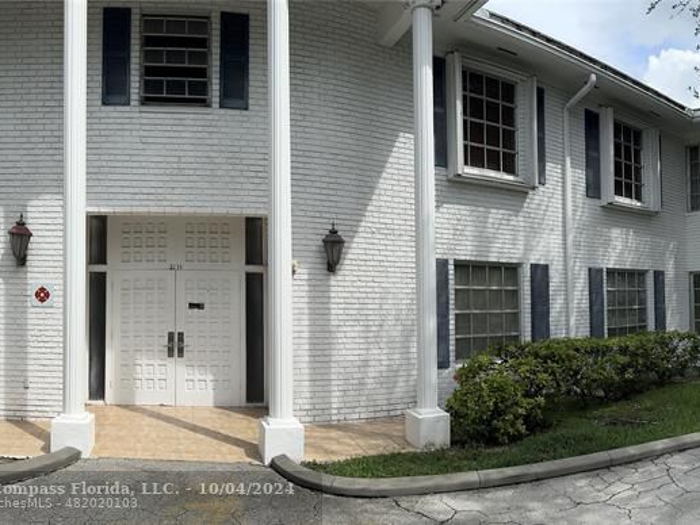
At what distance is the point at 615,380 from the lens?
886cm

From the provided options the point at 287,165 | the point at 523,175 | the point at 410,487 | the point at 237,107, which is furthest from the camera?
the point at 523,175

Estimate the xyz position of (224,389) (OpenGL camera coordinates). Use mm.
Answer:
(-1704, -1737, -8926)

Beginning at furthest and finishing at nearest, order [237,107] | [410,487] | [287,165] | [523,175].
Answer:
[523,175], [237,107], [287,165], [410,487]

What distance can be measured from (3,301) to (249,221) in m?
3.16

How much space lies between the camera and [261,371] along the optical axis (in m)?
8.98

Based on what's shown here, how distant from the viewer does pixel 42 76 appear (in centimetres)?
840

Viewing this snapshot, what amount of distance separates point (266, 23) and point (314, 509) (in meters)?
5.98

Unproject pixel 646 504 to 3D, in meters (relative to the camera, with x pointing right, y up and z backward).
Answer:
(2.51, -2.05, -5.11)

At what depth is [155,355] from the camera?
29.5 feet

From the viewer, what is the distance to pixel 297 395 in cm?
820

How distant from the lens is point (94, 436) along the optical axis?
696 cm

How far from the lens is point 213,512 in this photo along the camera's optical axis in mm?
5307

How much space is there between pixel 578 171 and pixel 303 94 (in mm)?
5619

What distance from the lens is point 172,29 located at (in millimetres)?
8465

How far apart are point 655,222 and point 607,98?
3.04 m

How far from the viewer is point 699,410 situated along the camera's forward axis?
7.81 meters

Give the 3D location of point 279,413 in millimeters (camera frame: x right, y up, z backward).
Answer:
(-707, -1548, -6602)

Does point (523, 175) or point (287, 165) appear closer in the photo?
point (287, 165)

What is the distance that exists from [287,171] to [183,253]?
115 inches

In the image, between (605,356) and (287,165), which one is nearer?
(287,165)

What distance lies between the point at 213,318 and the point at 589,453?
5243 mm
